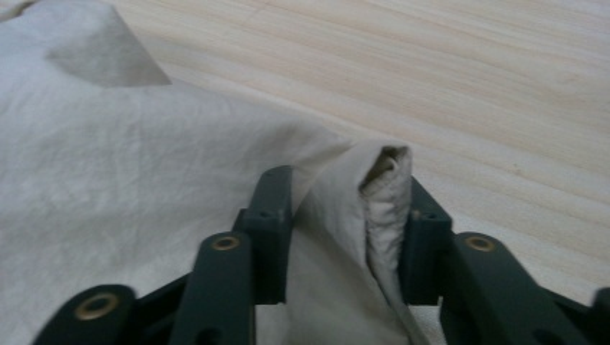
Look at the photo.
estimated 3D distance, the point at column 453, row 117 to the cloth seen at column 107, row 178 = 12.8 centimetres
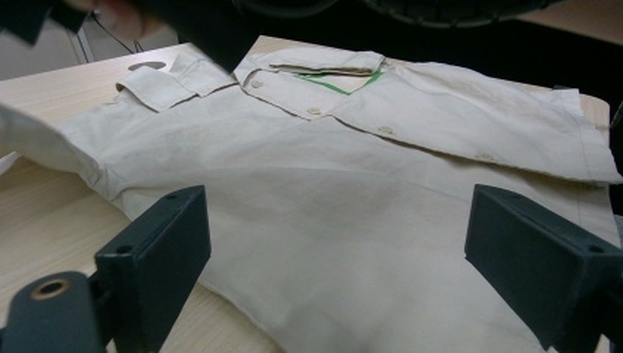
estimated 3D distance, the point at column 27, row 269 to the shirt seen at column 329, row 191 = 16.6 centimetres
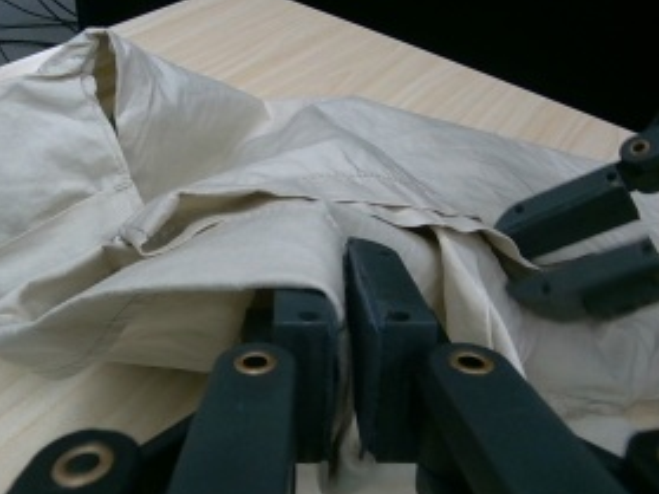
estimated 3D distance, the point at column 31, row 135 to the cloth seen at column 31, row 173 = 1.7 centimetres
